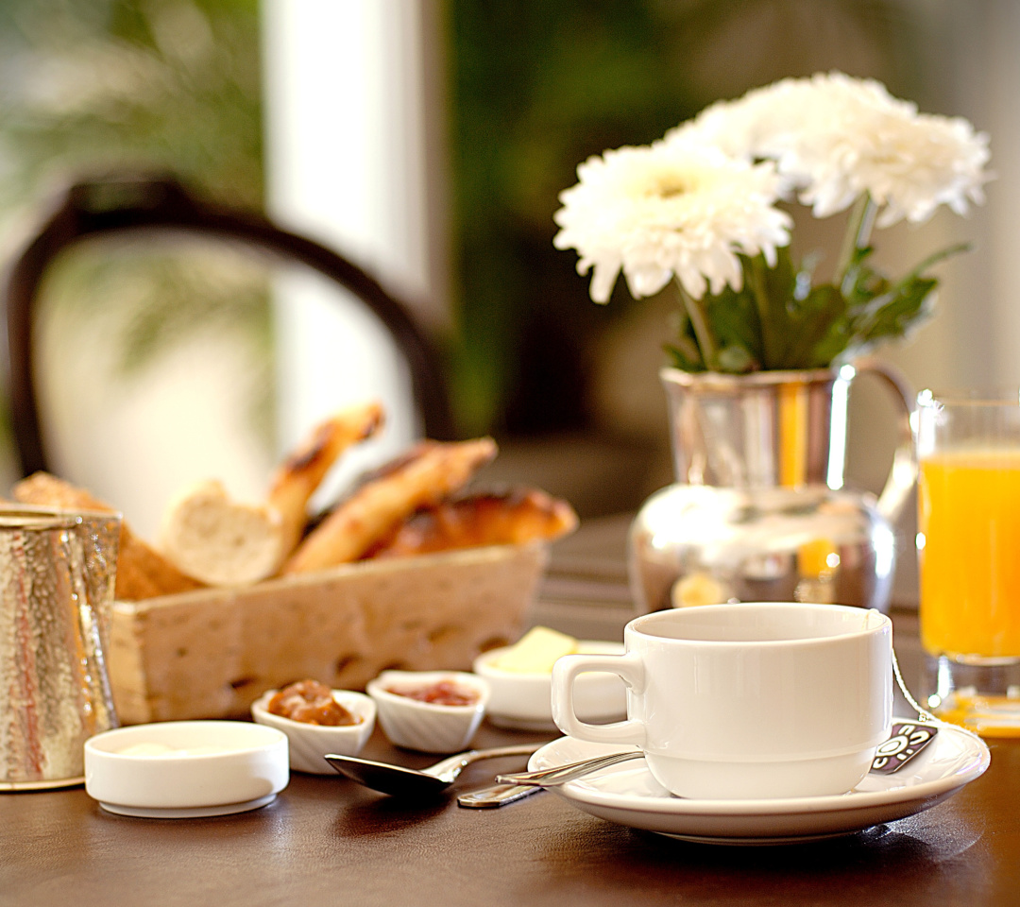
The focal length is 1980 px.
the white coffee cup at <748, 697> length estimate ... 11.2 centimeters.
measured depth of the silver pitcher at <769, 495> ... 90.8 centimeters.
the white saucer at <765, 816> estimated length ... 14.8 centimeters.
gripper opening for the silver pitcher at <769, 495> ... 11.7 centimeters.
depth reading for the white coffee cup at <748, 697> ... 64.8 centimeters.
est. distance the white saucer at <765, 816> to the bread basket at <316, 630> ... 28.8 centimeters.
the baguette at <390, 501> distance from lens ... 93.7 centimeters.
the white saucer at <765, 816> z-depth ... 62.9 centimeters.
